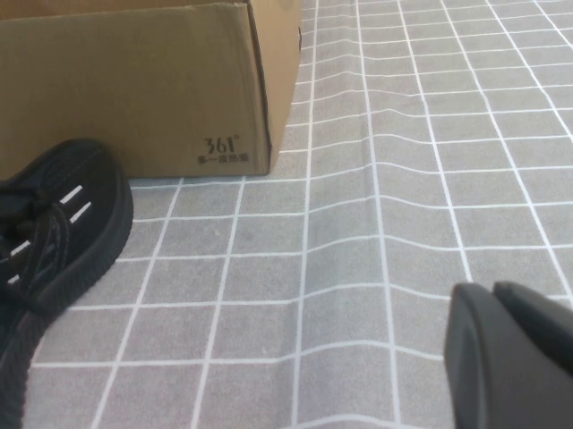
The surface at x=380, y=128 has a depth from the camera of 43.2 cm.
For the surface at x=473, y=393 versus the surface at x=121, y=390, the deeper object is the surface at x=121, y=390.
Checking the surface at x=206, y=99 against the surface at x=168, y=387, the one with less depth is the surface at x=168, y=387.
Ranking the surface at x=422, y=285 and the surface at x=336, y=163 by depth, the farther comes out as the surface at x=336, y=163.
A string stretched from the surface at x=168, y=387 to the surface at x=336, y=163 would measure 20.7 cm.
